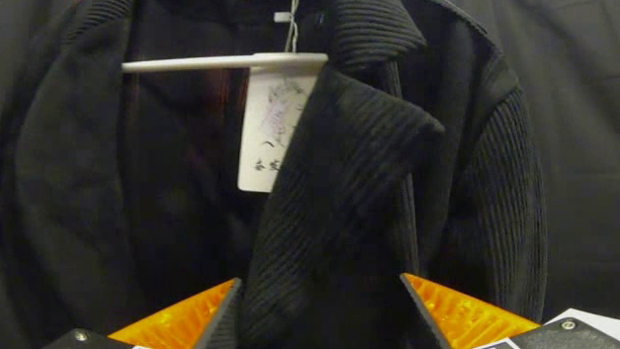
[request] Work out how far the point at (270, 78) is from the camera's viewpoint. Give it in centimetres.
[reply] roughly 17.5 cm
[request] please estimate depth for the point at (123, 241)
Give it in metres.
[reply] roughly 0.150 m
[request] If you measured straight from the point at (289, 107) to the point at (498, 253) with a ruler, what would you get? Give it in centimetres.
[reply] roughly 14.4 cm
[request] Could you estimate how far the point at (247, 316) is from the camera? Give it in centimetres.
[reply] roughly 12.2 cm
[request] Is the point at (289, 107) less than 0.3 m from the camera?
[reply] yep
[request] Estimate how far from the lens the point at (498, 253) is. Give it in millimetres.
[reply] roughly 133 mm
